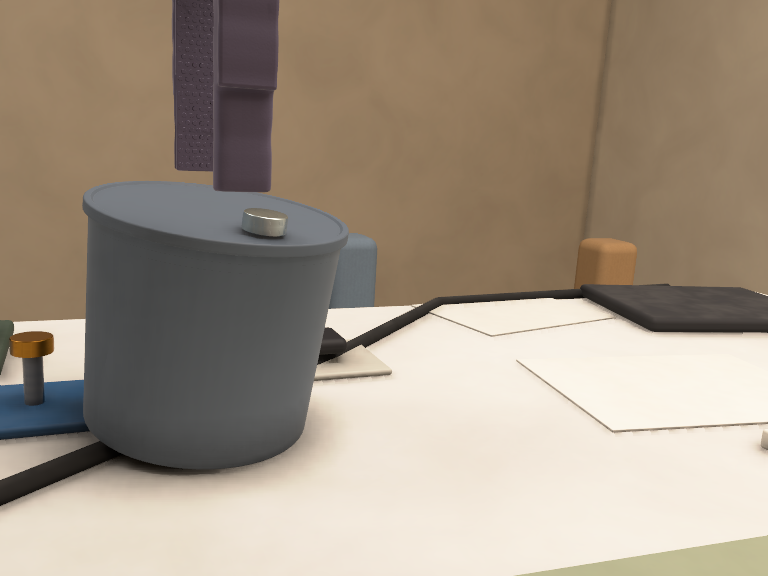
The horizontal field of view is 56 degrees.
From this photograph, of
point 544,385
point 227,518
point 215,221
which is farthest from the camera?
point 544,385

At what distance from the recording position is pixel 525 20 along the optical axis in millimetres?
3415

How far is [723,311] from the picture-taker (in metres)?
1.09

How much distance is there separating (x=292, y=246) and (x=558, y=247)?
3.42 metres

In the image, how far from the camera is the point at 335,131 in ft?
10.43

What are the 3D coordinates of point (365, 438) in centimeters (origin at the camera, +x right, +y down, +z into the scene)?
(-1.6, 12.9, 61.7)

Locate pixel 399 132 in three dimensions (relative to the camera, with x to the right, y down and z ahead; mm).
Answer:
(71, -713, 3294)

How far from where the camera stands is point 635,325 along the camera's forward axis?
1068 millimetres

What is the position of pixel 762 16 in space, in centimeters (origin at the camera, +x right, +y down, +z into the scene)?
(146.9, -105.4, 278.9)

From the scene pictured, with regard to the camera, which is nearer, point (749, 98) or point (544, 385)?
point (544, 385)

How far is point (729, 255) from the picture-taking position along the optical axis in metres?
2.96

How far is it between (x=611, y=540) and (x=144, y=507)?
315 mm

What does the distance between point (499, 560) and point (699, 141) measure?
304.4 centimetres

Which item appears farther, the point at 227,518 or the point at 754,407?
the point at 754,407

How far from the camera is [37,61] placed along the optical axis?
2684 millimetres

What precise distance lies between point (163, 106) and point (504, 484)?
2.68 meters

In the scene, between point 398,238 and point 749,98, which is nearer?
point 749,98

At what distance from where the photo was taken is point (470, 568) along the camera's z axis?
1.440 feet

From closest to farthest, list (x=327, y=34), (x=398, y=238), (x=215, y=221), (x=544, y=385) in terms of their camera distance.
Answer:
(x=215, y=221), (x=544, y=385), (x=327, y=34), (x=398, y=238)

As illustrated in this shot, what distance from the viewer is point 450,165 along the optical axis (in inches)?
134.99

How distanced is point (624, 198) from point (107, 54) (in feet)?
7.92

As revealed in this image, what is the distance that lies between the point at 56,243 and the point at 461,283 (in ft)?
6.07

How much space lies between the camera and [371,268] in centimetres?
194.7
